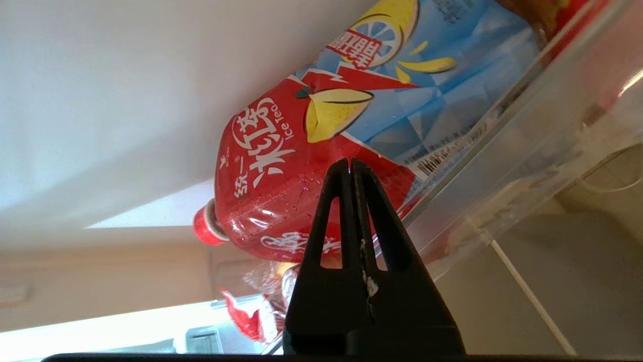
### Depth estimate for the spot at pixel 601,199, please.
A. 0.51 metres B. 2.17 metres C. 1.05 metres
C. 1.05 metres

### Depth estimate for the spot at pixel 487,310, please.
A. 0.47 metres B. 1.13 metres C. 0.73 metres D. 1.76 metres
A. 0.47 metres

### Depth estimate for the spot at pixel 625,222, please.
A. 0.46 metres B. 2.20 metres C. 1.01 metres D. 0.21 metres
C. 1.01 metres

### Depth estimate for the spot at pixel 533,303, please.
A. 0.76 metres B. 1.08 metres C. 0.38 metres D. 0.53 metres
D. 0.53 metres

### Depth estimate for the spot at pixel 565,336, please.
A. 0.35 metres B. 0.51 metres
B. 0.51 metres

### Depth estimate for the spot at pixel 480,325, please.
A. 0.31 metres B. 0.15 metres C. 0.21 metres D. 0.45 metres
D. 0.45 metres

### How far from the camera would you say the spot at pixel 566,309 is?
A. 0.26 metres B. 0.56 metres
B. 0.56 metres

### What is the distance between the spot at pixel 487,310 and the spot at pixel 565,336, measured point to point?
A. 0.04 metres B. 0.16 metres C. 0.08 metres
B. 0.16 metres

